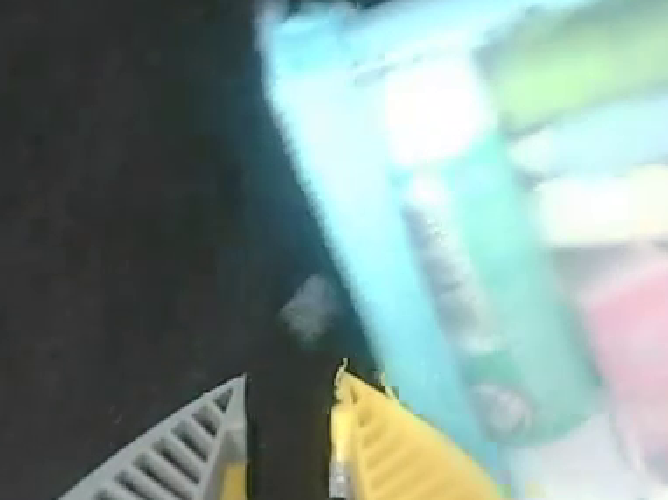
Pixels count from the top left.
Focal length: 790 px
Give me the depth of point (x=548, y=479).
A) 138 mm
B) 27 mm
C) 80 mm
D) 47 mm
A)
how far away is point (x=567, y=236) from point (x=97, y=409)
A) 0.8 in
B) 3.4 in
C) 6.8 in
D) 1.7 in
B)
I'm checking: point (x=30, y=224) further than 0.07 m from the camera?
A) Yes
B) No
A)
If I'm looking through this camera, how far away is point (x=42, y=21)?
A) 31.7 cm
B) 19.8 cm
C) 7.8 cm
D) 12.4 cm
D)
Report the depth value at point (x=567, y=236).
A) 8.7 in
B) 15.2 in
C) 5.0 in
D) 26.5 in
C)
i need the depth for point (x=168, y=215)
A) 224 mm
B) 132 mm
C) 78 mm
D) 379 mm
B)
